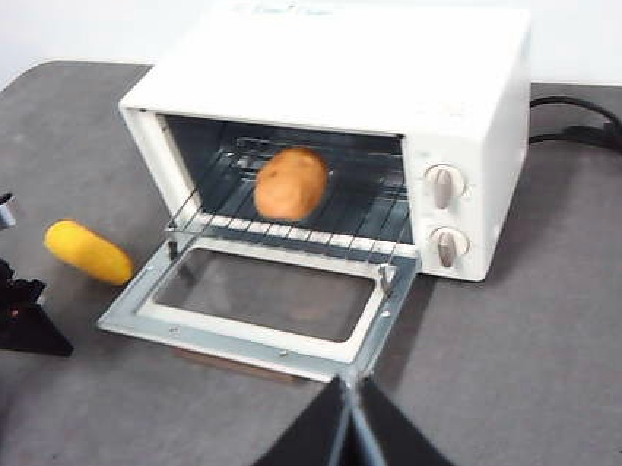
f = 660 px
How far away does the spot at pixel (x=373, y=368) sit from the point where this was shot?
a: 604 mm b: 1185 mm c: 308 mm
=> a
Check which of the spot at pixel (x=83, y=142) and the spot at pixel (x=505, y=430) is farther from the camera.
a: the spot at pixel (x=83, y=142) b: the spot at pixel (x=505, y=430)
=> a
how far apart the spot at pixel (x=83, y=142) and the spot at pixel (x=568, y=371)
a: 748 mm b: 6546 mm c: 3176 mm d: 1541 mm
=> a
